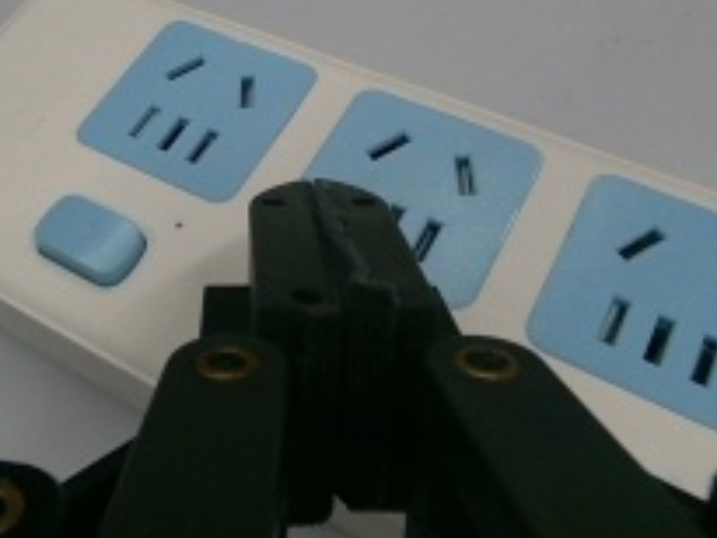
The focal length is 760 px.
farther of the spot at pixel x=29, y=406 and the spot at pixel x=624, y=295	spot at pixel x=29, y=406
the spot at pixel x=694, y=469 distance to camera (centimeters)	10.5
the white plastic power strip seen at x=470, y=221 camera range (centimeters)	12.3
